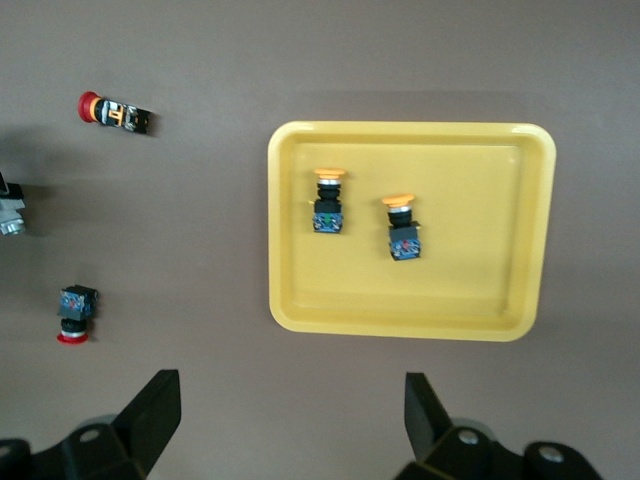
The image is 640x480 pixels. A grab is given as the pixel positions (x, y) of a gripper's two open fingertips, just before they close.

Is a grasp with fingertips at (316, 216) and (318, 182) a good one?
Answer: No

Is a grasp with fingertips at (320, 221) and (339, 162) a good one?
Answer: No

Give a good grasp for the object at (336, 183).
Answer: [[307, 199], [349, 201]]

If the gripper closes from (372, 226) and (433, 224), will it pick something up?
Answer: Yes

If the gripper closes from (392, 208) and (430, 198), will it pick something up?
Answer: No

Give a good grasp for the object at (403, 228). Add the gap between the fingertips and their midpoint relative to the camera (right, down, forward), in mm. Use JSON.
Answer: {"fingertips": [[379, 229], [426, 221]], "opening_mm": 58, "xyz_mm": [101, -20, 486]}

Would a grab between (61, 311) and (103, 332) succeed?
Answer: Yes

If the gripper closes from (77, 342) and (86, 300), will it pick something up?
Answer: No

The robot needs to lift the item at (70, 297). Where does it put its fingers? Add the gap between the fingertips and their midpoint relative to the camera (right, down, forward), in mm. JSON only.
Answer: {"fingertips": [[55, 329], [103, 341]], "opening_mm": 75, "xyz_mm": [-357, 138, 562]}

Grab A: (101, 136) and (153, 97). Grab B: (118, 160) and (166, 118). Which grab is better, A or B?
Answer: A

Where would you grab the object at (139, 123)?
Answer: [[116, 135], [122, 95]]

